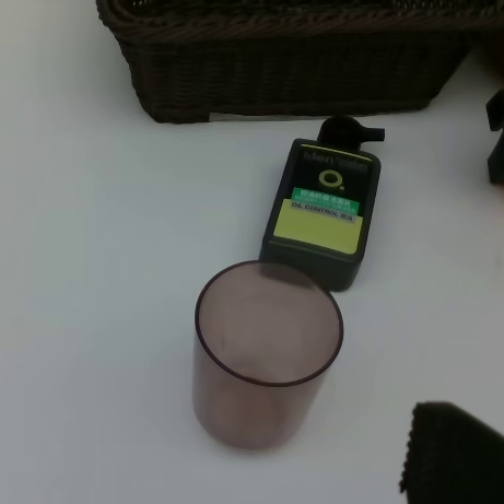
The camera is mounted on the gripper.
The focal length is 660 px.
The true width of the purplish cup @ [265, 366] is 6.3 cm.
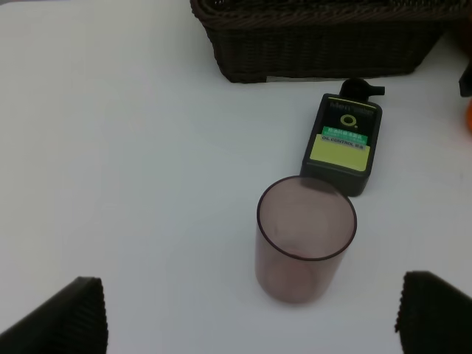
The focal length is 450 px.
The true width of the cup @ [307, 240] is 6.3 cm.
